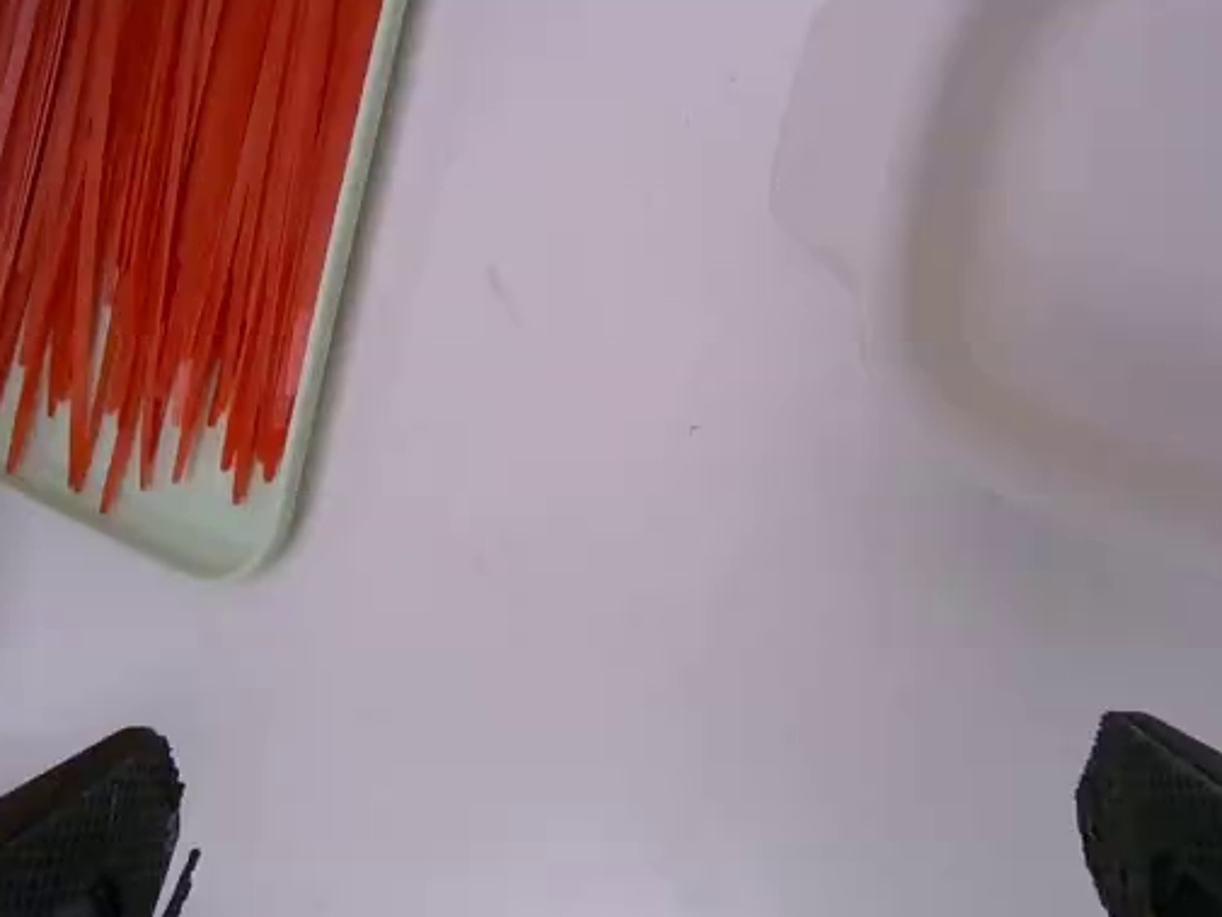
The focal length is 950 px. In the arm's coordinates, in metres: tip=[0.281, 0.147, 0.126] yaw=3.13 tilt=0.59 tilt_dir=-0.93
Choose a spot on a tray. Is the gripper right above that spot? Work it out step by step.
Tray: pixel (216, 526)
Where the gripper would land: (876, 561)
Gap right in the picture ~ -0.220 m
Gap up in the picture ~ 0.004 m
Picture right, in the arm's axes = (cos(yaw), sin(yaw)) = (cos(3.13), sin(3.13)) = (-1.000, 0.012)
Picture up, in the arm's axes = (-sin(yaw), cos(yaw)) = (-0.012, -1.000)
Move = gap right * picture right + gap up * picture up = -0.220 * (-1.000, 0.012) + 0.004 * (-0.012, -1.000) = (0.220, -0.007) m
Target = tip + move = (0.281, 0.147) + (0.220, -0.007) = (0.501, 0.140) m
Length of the move = sqrt(0.220**2 + (-0.007)**2) = 0.220 m
Lined up (within 0.02 m)? 0.220 >= 0.02, so no
